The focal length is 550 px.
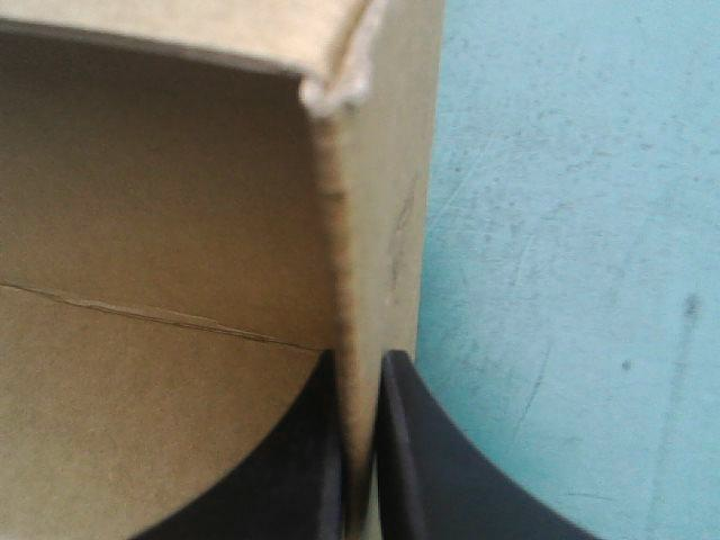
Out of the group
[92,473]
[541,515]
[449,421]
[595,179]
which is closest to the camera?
[541,515]

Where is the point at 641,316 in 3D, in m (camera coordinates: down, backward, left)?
(0.032, -0.243, -0.123)

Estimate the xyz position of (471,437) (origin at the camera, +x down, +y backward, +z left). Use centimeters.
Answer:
(8.3, -24.1, -4.9)

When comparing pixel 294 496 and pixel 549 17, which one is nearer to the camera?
pixel 294 496

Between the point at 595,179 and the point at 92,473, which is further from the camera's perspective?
the point at 595,179

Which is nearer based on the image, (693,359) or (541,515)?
(541,515)

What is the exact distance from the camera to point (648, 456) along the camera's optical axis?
0.229 m

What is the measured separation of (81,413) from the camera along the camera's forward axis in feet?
0.692

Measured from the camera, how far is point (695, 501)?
0.222m

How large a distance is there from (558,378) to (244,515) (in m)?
0.206

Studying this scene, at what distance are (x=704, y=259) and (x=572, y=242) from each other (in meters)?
0.055

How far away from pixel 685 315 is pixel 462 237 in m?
0.099

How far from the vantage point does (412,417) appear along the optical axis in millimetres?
90

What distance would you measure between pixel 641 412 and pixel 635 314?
41 millimetres

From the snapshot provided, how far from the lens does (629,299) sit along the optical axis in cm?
24.5

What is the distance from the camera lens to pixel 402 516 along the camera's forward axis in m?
0.067

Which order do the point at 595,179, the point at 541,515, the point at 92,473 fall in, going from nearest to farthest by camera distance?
1. the point at 541,515
2. the point at 92,473
3. the point at 595,179

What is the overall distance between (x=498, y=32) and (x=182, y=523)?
0.285 m

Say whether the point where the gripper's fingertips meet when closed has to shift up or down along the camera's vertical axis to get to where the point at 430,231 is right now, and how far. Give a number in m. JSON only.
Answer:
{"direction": "up", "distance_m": 0.038}

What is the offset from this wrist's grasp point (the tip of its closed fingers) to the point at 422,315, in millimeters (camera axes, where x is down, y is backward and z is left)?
(1, -135, -28)

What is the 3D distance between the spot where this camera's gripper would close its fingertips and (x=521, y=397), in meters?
0.142

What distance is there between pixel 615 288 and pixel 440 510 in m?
0.210

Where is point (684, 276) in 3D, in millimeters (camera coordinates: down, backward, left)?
(14, -244, -142)

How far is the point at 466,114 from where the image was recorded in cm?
28.1

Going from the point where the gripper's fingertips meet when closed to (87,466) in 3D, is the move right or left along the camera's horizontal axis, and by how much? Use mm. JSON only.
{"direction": "left", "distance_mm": 99}

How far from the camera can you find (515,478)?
23.4 cm

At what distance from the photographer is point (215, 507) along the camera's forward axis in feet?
0.212
